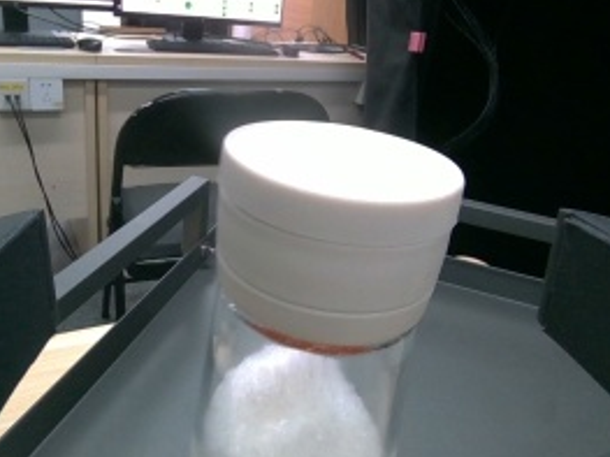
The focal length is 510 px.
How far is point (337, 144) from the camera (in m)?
0.132
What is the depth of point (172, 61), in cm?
145.2
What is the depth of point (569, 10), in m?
1.233
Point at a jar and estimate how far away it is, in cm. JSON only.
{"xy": [339, 196], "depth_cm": 10.1}
